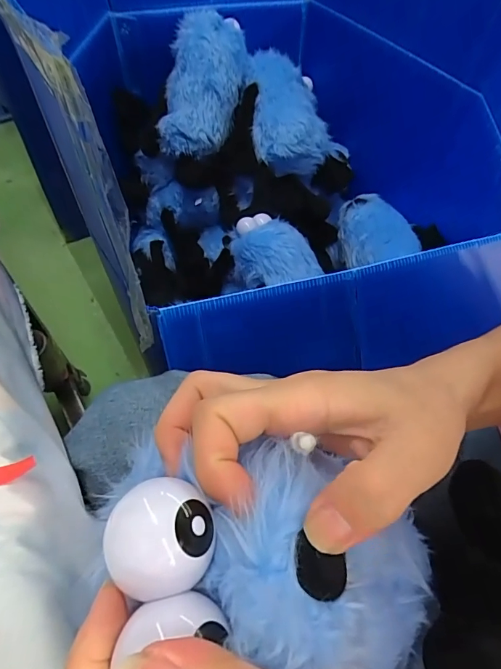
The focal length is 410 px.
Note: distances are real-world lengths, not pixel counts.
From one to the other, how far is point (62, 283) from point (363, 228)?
1.166 m

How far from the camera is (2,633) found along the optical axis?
15.4cm

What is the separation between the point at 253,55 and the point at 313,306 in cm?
59.6

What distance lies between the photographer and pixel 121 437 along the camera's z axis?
0.308 metres

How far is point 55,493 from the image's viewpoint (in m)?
0.209

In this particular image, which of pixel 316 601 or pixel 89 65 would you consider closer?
pixel 316 601

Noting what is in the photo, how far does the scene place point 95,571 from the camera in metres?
0.205

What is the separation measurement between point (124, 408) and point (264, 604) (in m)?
0.221

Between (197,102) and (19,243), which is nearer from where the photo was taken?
(197,102)

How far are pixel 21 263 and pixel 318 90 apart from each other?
1.121 m

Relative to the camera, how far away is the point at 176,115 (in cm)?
71.8

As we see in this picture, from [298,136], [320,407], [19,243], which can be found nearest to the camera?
[320,407]

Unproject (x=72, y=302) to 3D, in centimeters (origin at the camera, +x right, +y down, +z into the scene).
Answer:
(-65.3, -11.8, 152.2)

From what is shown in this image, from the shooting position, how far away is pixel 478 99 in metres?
0.571

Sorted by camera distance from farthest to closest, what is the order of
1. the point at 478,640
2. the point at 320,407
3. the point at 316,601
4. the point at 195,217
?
the point at 195,217 → the point at 478,640 → the point at 320,407 → the point at 316,601

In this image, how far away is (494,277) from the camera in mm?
400

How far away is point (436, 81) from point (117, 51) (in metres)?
0.535

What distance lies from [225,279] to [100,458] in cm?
54.4

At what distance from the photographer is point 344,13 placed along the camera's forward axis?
0.708 m

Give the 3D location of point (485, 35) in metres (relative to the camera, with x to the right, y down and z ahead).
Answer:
(0.319, -0.404, 0.542)

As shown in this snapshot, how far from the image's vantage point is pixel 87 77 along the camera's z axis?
2.362ft

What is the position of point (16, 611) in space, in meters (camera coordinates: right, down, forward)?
(-0.087, 0.102, 0.159)

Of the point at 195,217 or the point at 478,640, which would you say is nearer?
the point at 478,640
